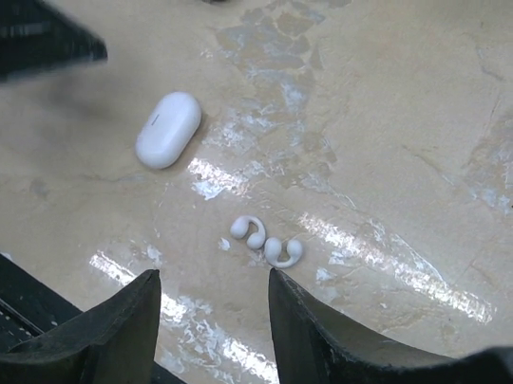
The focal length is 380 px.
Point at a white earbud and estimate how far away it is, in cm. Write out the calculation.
Position in the image: (273, 246)
Opposite edges: (265, 251), (301, 255)
Apparent size = √((301 - 265)² + (255 - 251)²) = 36 px
Real size ≈ 2.7 cm
Depth = focal length · real size / apparent size = 380 · 2.7 / 36 = 28.5 cm
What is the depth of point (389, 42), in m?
0.289
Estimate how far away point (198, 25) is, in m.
0.329
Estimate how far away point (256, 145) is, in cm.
30.1
